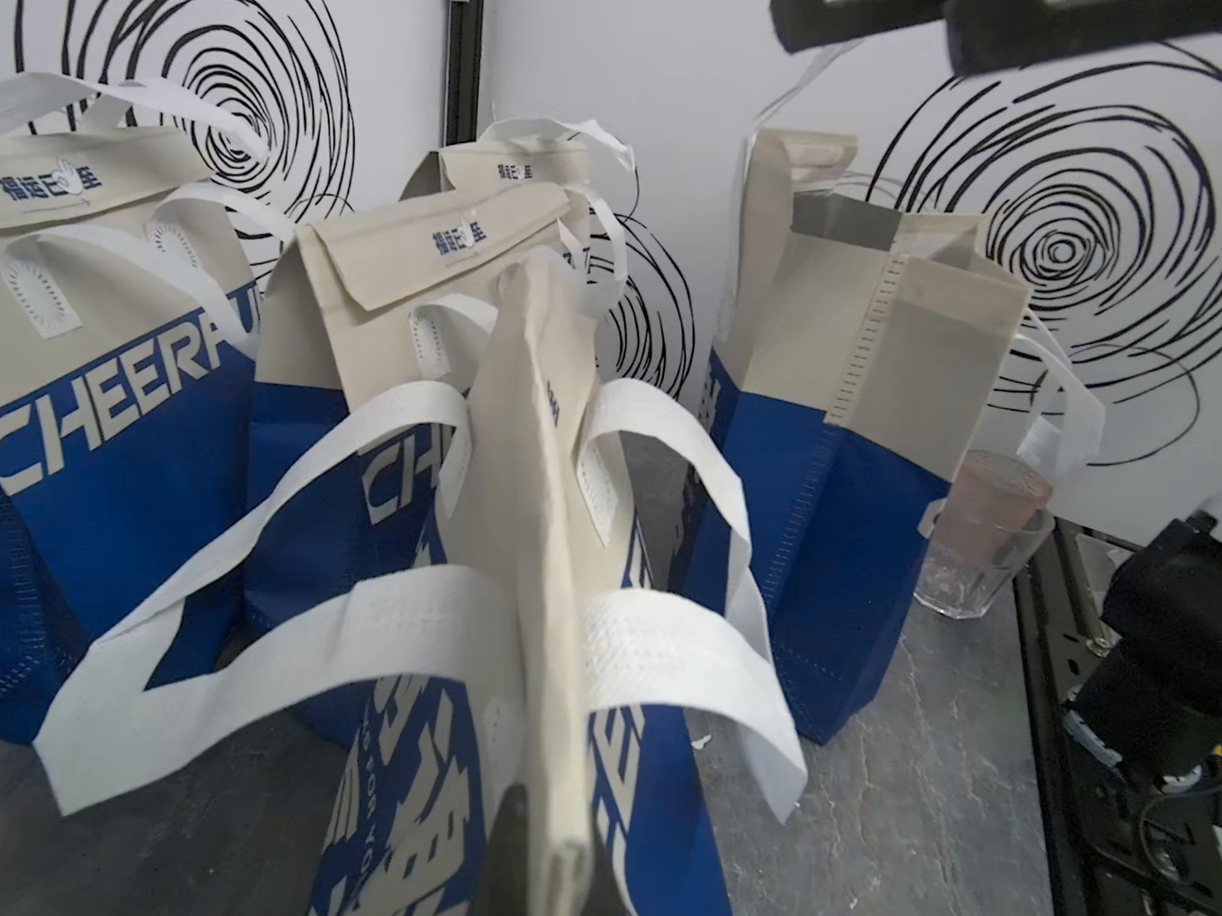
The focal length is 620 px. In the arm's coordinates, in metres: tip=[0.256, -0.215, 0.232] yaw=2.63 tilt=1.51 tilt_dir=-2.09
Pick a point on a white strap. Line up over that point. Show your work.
White strap: pixel (174, 271)
Going straight down, the gripper lands at: (542, 810)
Error right in the picture ≈ -0.185 m
Error up in the picture ≈ 0.255 m
Picture right, in the arm's axes = (cos(yaw), sin(yaw)) = (cos(2.63), sin(2.63)) = (-0.872, 0.490)
Picture up, in the arm's axes = (-sin(yaw), cos(yaw)) = (-0.490, -0.872)
Move = error right × picture right + error up × picture up = -0.185 × (-0.872, 0.490) + 0.255 × (-0.490, -0.872) = (0.036, -0.313) m
Target = tip + move = (0.256, -0.215) + (0.036, -0.313) = (0.292, -0.528) m
Distance to move = √(0.036² + (-0.313)²) = 0.315 m
Lined up already (within 0.02 m)? 0.315 ≥ 0.02, so no
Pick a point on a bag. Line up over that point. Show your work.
Bag: pixel (2, 289)
Going straight down, the gripper lands at: (542, 810)
Error right in the picture ≈ -0.216 m
Error up in the picture ≈ 0.188 m
Picture right, in the arm's axes = (cos(yaw), sin(yaw)) = (cos(2.63), sin(2.63)) = (-0.872, 0.490)
Picture up, in the arm's axes = (-sin(yaw), cos(yaw)) = (-0.490, -0.872)
Move = error right × picture right + error up × picture up = -0.216 × (-0.872, 0.490) + 0.188 × (-0.490, -0.872) = (0.096, -0.270) m
Target = tip + move = (0.256, -0.215) + (0.096, -0.270) = (0.352, -0.485) m
Distance to move = √(0.096² + (-0.270)²) = 0.287 m
Lined up already (within 0.02 m)? 0.287 ≥ 0.02, so no
